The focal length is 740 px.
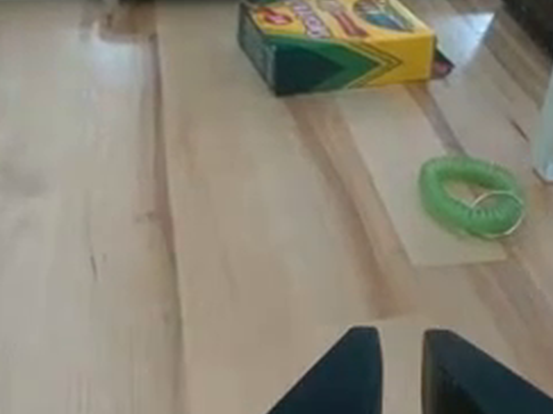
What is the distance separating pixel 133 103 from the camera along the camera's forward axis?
1.303 feet

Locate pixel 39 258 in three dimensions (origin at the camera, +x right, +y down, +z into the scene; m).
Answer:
(-0.091, 0.020, 0.296)

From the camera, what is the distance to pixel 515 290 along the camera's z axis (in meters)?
0.283

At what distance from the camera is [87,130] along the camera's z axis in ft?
1.222

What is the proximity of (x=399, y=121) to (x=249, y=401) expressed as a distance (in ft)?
0.654

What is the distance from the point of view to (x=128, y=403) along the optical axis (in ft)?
0.780

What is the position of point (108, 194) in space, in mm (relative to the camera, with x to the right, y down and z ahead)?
(-72, -5, 330)

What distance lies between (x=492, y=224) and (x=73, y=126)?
8.20 inches

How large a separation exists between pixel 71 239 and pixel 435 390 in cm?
23.5

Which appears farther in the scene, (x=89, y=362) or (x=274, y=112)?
(x=274, y=112)

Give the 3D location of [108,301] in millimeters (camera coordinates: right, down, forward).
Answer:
(-61, 35, 276)

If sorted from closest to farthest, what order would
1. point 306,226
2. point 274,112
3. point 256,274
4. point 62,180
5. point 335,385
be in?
point 335,385 < point 256,274 < point 306,226 < point 62,180 < point 274,112

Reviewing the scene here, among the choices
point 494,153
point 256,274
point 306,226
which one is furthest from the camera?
point 494,153

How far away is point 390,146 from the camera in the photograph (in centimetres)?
36.8

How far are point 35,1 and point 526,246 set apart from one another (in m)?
0.362

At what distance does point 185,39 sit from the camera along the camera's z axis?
46.2 centimetres

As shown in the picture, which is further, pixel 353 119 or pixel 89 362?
pixel 353 119

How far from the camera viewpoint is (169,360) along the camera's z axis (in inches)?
9.96

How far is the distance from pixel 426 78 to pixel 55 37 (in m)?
0.223

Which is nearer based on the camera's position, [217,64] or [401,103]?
[401,103]

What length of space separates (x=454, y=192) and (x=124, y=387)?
0.564ft

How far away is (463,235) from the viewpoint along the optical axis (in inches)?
12.26

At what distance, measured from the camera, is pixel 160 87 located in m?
0.412
